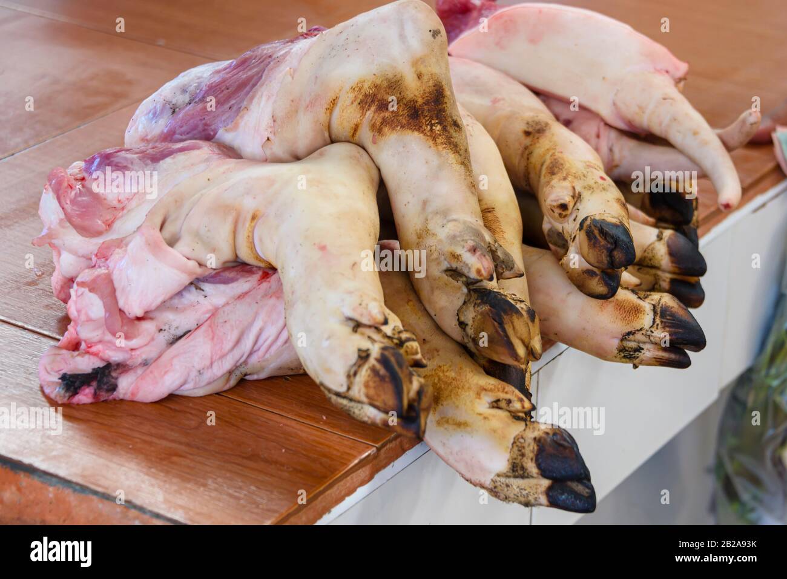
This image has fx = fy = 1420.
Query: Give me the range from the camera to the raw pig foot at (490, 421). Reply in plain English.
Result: Judging by eye, the raw pig foot at (490, 421) is 82.8 centimeters from the camera.
